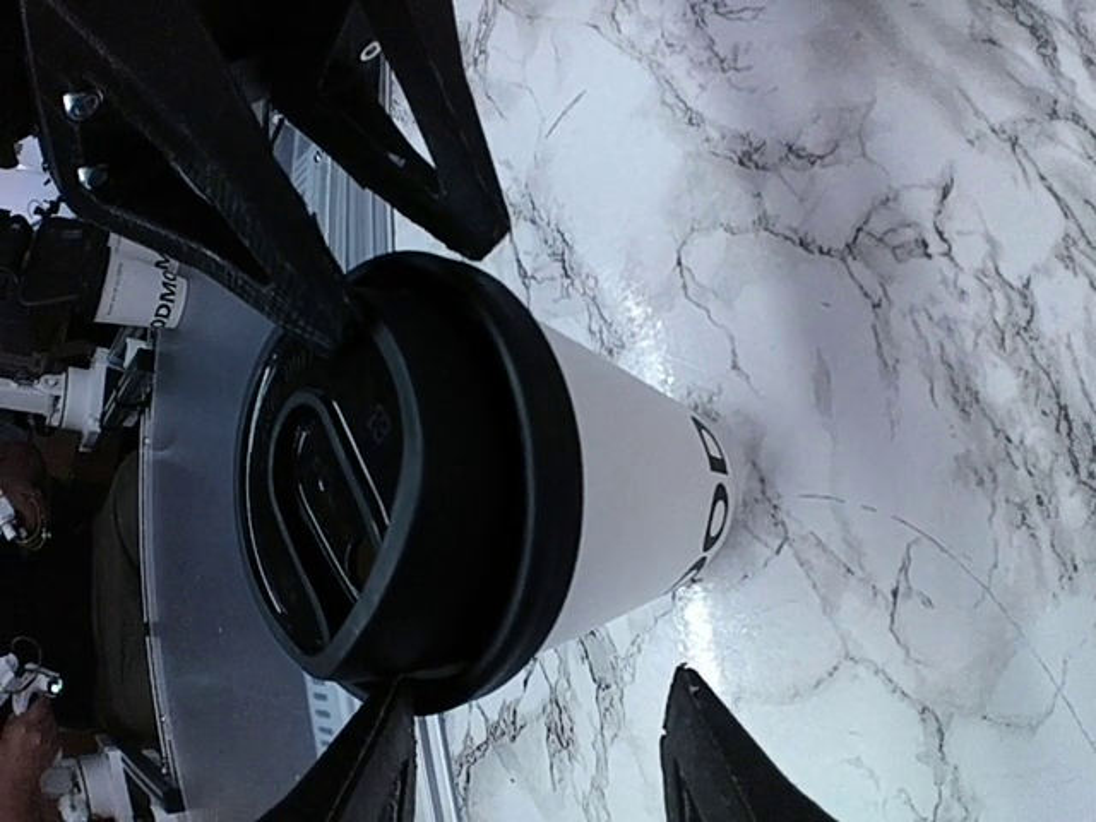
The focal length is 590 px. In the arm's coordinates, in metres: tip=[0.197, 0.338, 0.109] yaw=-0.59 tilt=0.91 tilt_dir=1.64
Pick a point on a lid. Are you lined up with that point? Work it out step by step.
Lid: at (396, 497)
Going straight down, the gripper lands at: (734, 623)
Offset right in the picture ≈ -0.003 m
Offset up in the picture ≈ 0.035 m
Picture right, in the arm's axes = (cos(yaw), sin(yaw)) = (cos(-0.59), sin(-0.59)) = (0.831, -0.556)
Picture up, in the arm's axes = (-sin(yaw), cos(yaw)) = (0.556, 0.831)
Move = offset right × picture right + offset up × picture up = -0.003 × (0.831, -0.556) + 0.035 × (0.556, 0.831) = (0.017, 0.031) m
Goal = tip + move = (0.197, 0.338) + (0.017, 0.031) = (0.214, 0.369) m
Length of the move = √(0.017² + 0.031²) = 0.035 m
Lined up (within 0.02 m)? 0.035 ≥ 0.02, so no
